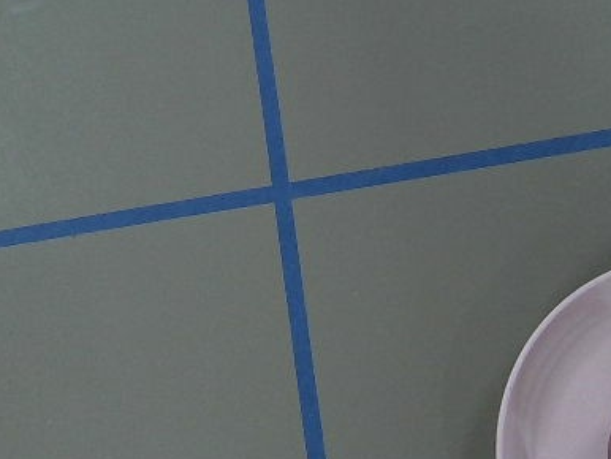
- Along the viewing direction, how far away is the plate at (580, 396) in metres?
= 0.372
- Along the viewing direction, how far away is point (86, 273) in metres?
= 0.438
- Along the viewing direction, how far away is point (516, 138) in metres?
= 0.410
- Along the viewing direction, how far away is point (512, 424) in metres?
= 0.364
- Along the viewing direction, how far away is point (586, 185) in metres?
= 0.398
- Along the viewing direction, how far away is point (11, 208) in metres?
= 0.454
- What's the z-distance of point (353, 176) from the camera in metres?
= 0.422
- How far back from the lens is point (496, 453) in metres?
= 0.379
